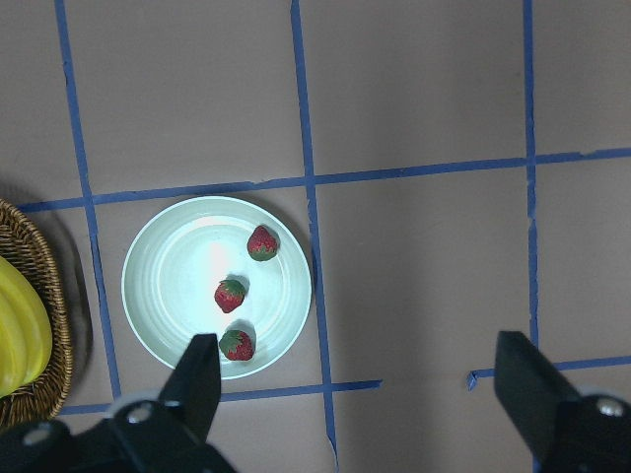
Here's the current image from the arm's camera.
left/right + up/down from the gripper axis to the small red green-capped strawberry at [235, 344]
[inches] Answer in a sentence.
The in-plane displacement from the gripper axis to the small red green-capped strawberry at [235, 344] amounts to 4.4 inches left and 5.6 inches down.
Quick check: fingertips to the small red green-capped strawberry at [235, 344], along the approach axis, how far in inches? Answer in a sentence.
The small red green-capped strawberry at [235, 344] is 11.8 inches ahead.
